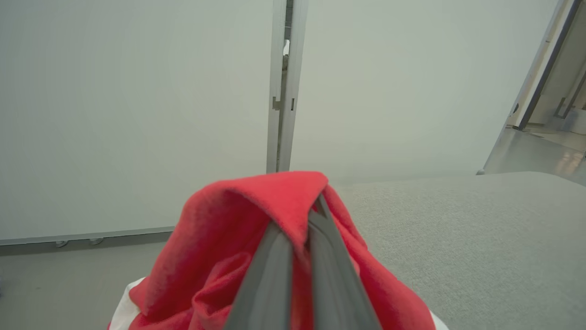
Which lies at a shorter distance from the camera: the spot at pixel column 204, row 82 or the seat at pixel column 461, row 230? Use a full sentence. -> Of the spot at pixel column 204, row 82 and the seat at pixel column 461, row 230, nearest the camera position is the seat at pixel column 461, row 230.
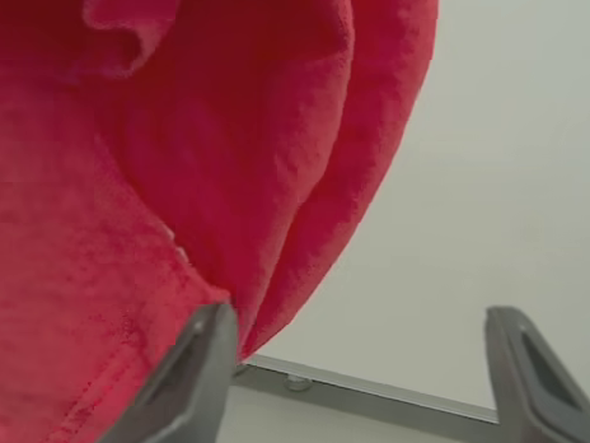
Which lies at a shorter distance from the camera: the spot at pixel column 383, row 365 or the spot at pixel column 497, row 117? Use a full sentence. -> Of the spot at pixel column 383, row 365 and the spot at pixel column 497, row 117, nearest the camera position is the spot at pixel column 497, row 117.
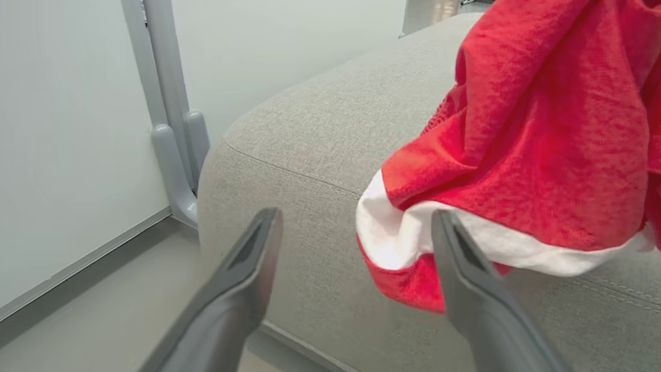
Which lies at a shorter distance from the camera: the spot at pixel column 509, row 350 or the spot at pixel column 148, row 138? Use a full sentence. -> Of the spot at pixel column 509, row 350 and the spot at pixel column 148, row 138, nearest the camera position is the spot at pixel column 509, row 350.
